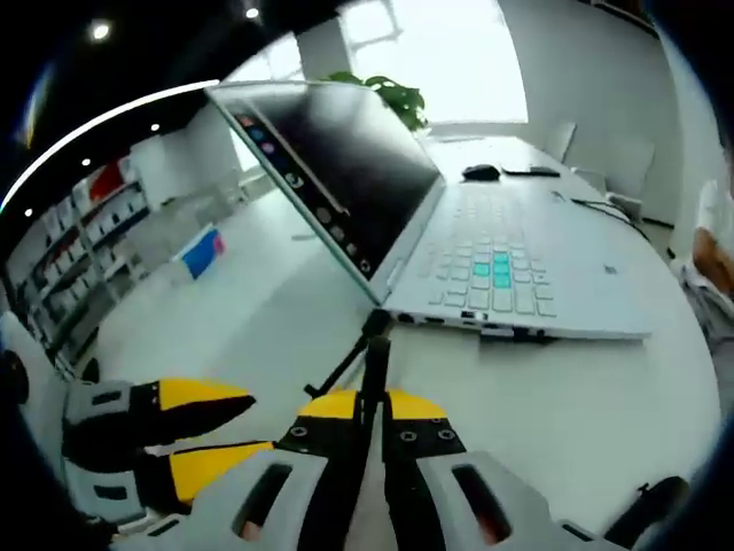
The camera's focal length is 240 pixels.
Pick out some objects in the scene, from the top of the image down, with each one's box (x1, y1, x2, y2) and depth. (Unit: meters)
green potted plant: [326, 71, 428, 132], 0.521 m
silver laptop: [206, 82, 650, 339], 0.209 m
black computer mouse: [462, 164, 500, 181], 0.493 m

